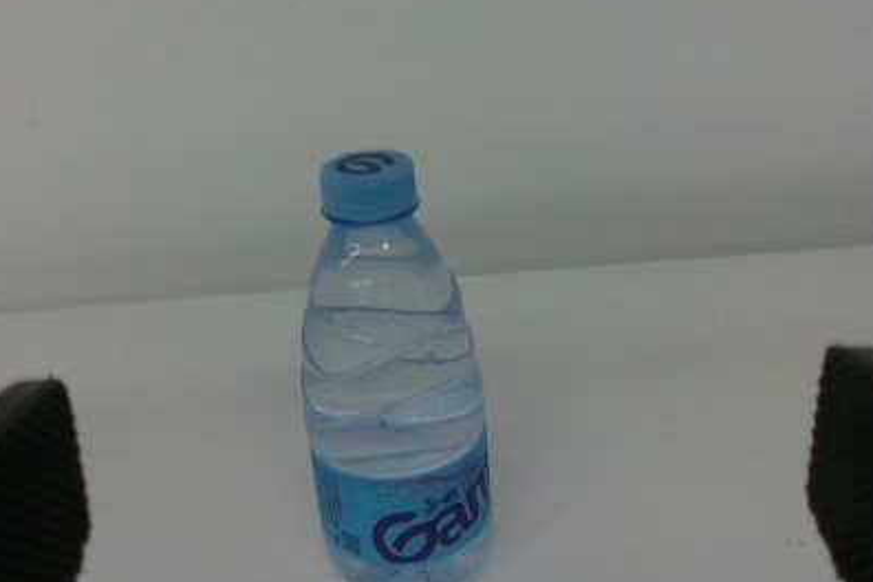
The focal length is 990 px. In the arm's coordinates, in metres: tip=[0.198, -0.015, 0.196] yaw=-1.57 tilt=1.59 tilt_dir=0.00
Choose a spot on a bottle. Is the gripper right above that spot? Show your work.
Bottle: at (395, 413)
Going straight down, the gripper lands: below the picture
Gap right in the picture ~ -0.017 m
Gap up in the picture ~ 0.181 m
Picture right, in the arm's axes = (cos(yaw), sin(yaw)) = (cos(-1.57), sin(-1.57)) = (0.001, -1.000)
Picture up, in the arm's axes = (-sin(yaw), cos(yaw)) = (1.000, 0.001)
Move = gap right * picture right + gap up * picture up = -0.017 * (0.001, -1.000) + 0.181 * (1.000, 0.001) = (0.181, 0.017) m
Goal = tip + move = (0.198, -0.015) + (0.181, 0.017) = (0.379, 0.002) m
Distance to move = sqrt(0.181**2 + 0.017**2) = 0.182 m
Lined up (within 0.02 m)? 0.182 >= 0.02, so no
